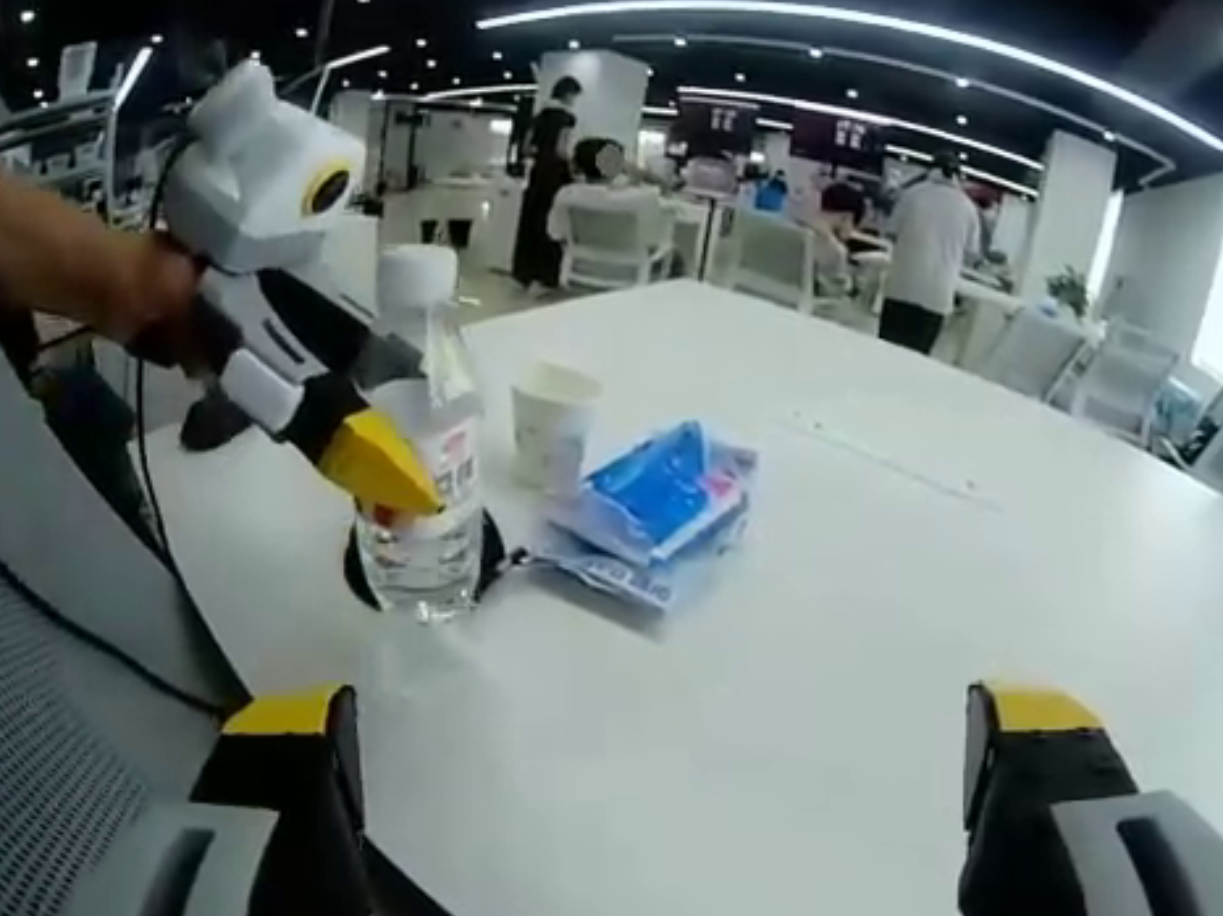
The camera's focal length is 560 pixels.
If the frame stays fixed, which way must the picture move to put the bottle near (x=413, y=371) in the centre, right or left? right
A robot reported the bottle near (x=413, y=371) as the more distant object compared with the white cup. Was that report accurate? no
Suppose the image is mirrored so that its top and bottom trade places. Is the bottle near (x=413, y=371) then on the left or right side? left
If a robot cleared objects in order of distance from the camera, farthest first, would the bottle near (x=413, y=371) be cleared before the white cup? no
